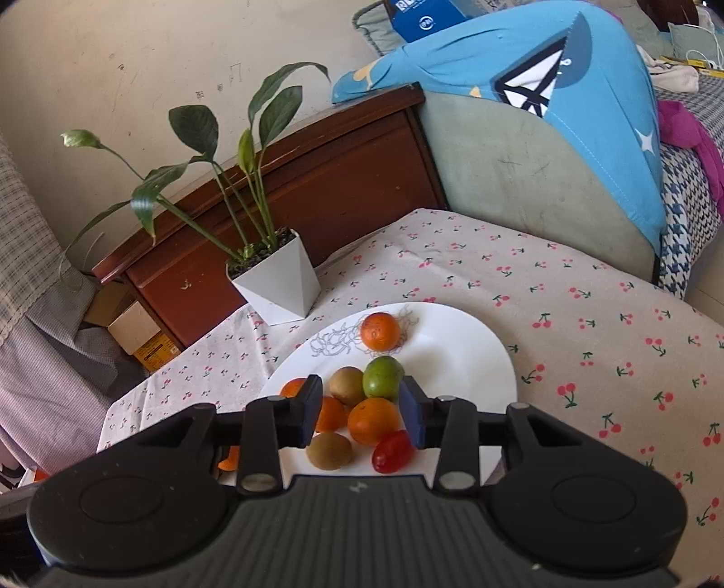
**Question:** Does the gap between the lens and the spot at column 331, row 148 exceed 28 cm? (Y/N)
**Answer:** Y

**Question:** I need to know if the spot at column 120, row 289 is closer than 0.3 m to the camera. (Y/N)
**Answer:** N

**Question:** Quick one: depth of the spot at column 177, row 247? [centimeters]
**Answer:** 36.9

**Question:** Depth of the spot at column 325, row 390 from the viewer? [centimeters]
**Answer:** 25.8

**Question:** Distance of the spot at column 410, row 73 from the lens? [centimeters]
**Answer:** 37.4

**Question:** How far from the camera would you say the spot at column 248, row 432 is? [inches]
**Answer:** 2.9

